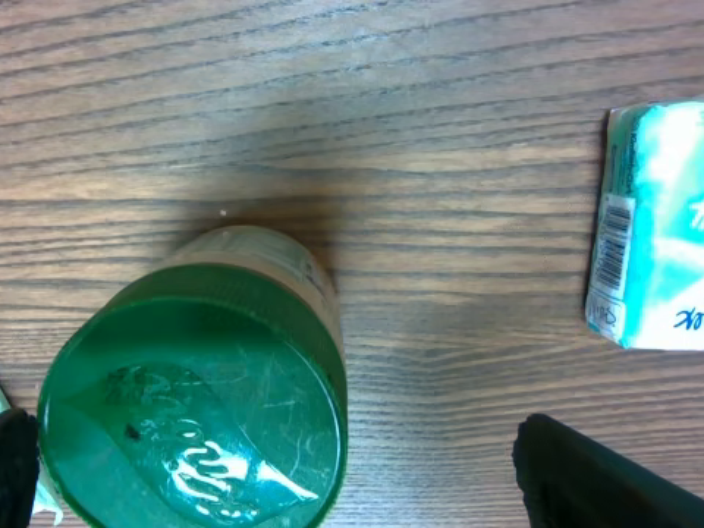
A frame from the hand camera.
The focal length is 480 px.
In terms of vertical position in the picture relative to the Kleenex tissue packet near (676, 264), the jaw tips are further down.
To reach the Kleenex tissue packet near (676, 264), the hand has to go right.
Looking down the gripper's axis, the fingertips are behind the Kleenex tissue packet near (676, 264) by 56 mm.
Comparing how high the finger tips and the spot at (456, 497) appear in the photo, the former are higher.
